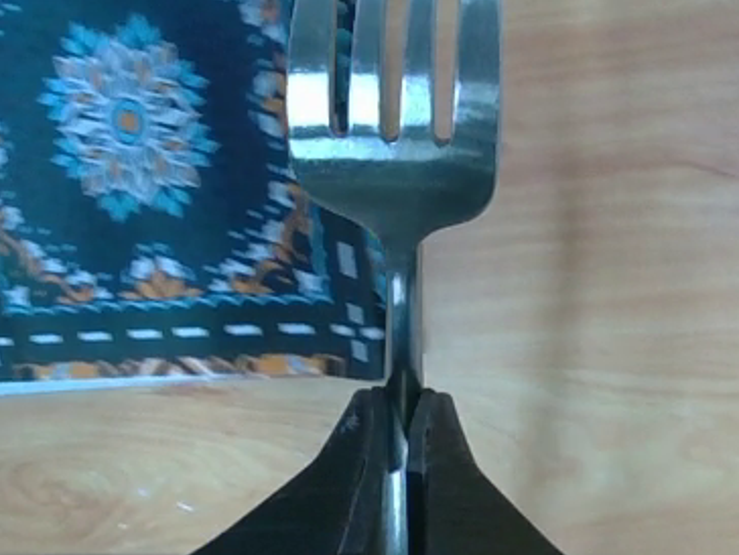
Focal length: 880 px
In this photo, of the spot at (735, 13) and the spot at (183, 277), the more distant one is the spot at (183, 277).
In this image, the depth of the spot at (419, 480) is roughly 10 cm.
The distance between the lens and the spot at (496, 381) is 23 cm.
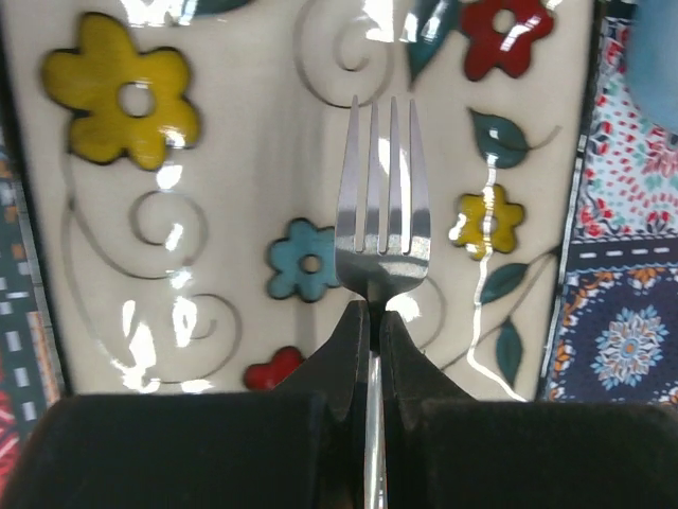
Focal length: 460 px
In this photo, of the spot at (156, 185) and the spot at (464, 428), the more distant one is the spot at (156, 185).
In this image, the depth of the spot at (542, 50) is roughly 18 cm.
The distance between the lens and the spot at (313, 58) is 17 cm.
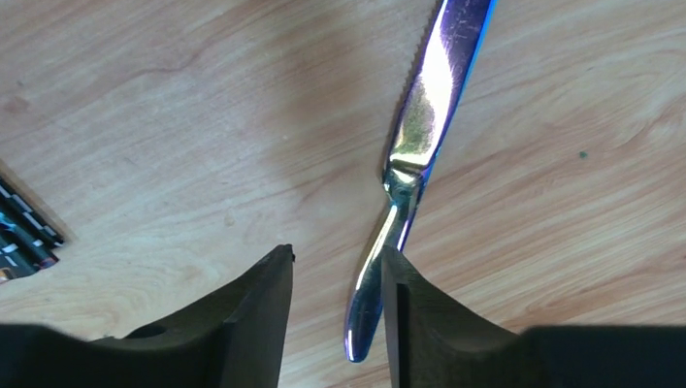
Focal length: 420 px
In this photo, of the spot at (99, 69) and the spot at (119, 276), the more distant one is the spot at (119, 276).
In this image, the depth of the spot at (464, 70) is roughly 15 cm.
The distance between the lens and the spot at (315, 114) is 15 cm.
